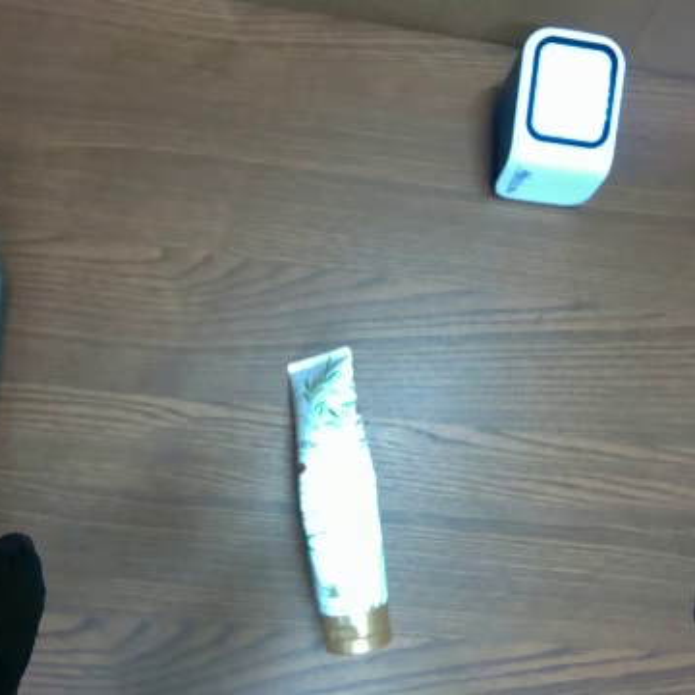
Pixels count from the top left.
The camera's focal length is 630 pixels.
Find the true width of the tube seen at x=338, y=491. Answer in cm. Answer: 5.3
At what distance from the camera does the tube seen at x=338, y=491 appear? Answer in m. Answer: 0.444
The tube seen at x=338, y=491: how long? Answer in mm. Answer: 211
